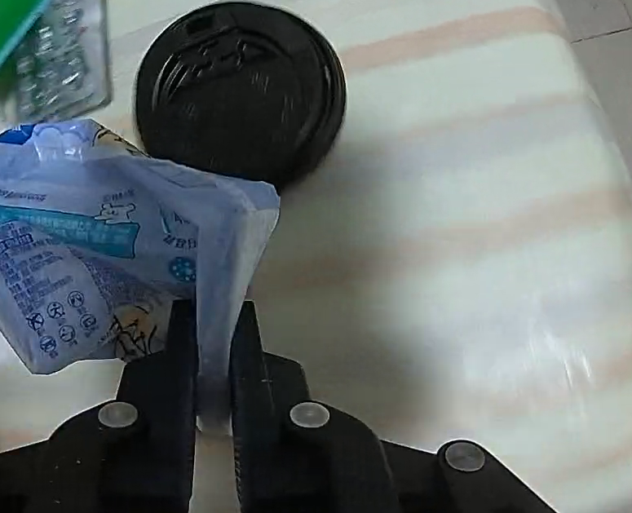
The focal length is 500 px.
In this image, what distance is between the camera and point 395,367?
0.615 ft

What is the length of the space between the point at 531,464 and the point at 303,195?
14.3 cm

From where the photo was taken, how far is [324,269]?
0.193 meters

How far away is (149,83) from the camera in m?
0.190

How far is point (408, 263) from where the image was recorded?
18.8 centimetres

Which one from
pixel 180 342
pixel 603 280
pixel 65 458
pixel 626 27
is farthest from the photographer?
pixel 626 27

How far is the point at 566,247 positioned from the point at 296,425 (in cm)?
14.4

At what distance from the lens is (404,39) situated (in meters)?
0.189

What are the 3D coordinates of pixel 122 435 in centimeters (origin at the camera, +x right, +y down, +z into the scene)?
(-2.8, 2.8, 6.9)

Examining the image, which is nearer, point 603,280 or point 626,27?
point 603,280

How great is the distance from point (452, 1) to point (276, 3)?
7.6 centimetres

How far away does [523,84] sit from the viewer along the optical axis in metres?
0.181

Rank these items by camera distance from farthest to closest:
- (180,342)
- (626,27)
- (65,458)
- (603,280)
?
(626,27), (603,280), (180,342), (65,458)

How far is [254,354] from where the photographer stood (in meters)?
0.096

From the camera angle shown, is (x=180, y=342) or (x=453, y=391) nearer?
(x=180, y=342)

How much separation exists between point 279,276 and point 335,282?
22mm

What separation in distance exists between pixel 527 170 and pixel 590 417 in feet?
0.328

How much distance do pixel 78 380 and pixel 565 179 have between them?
0.731 ft

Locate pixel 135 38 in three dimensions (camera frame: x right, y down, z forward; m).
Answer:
(-0.082, -0.102, 0.209)

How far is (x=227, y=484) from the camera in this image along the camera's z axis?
0.640 feet

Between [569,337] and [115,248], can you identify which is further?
[569,337]

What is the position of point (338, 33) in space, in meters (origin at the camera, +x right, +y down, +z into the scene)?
(0.012, -0.091, 0.194)

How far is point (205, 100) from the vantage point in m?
0.186
